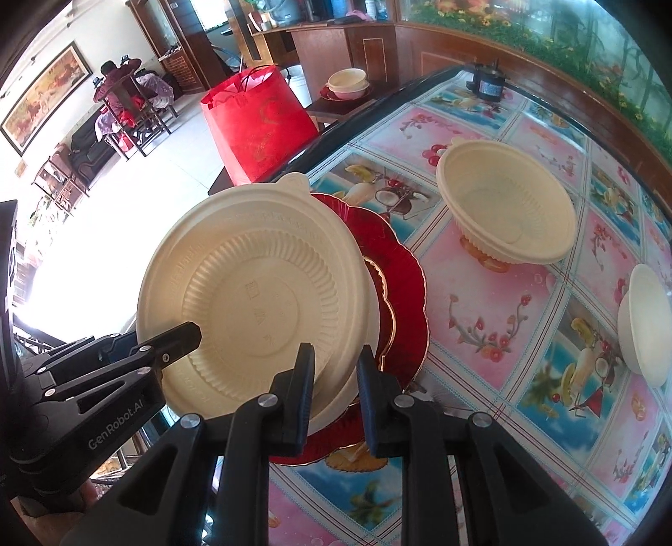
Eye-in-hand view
Q1. Please determine whether pixel x=343, y=198 is closer to the camera than pixel x=404, y=67.
a. No
b. Yes
A1. b

Q2. How far back from the lens is pixel x=389, y=149?
a. 28 cm
b. 18 cm
A2. a

Q3. What is the true 3D distance from pixel x=343, y=198 to pixel x=479, y=265?
a. 15 cm
b. 7 cm
c. 4 cm
d. 10 cm
A3. a

Q4. What's the distance to pixel x=129, y=348 from the camera position?
a. 12 cm
b. 7 cm
c. 4 cm
A4. a

Q5. What is the depth value of pixel x=360, y=348?
a. 22 cm
b. 11 cm
A5. b

